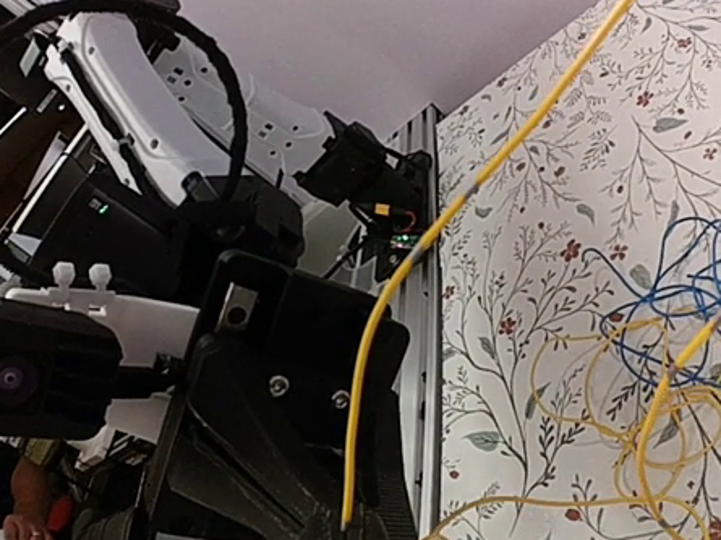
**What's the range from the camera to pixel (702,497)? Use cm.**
Roughly 23.1 cm

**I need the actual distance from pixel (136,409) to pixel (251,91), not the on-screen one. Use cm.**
Roughly 37.1 cm

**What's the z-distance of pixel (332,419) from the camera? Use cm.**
Roughly 16.8 cm

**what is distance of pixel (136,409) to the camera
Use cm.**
Roughly 17.7 cm

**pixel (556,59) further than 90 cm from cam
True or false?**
False

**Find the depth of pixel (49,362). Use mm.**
Roughly 131 mm

